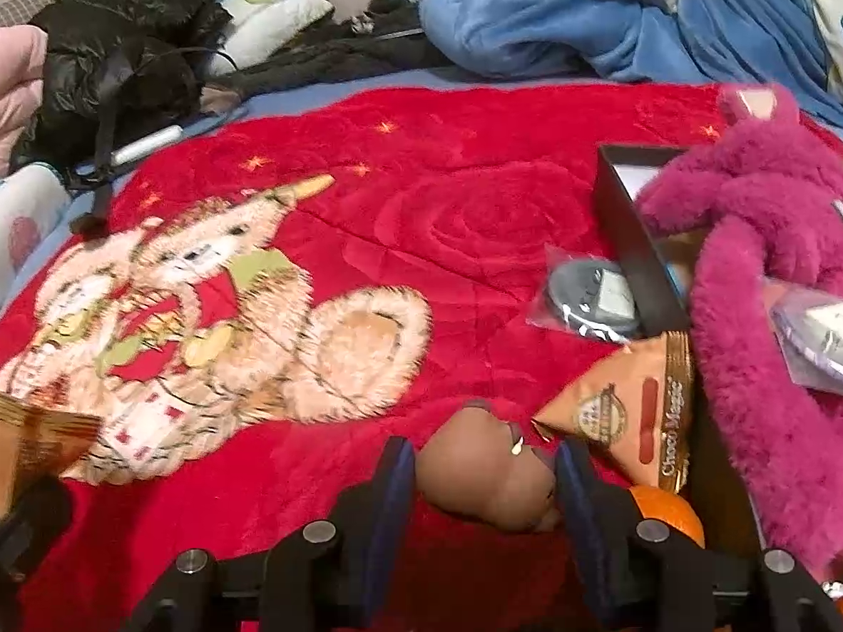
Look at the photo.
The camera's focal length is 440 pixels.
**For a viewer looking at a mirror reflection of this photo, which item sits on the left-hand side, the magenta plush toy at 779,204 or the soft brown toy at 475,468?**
the magenta plush toy

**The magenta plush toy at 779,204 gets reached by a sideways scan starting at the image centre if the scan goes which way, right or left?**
right

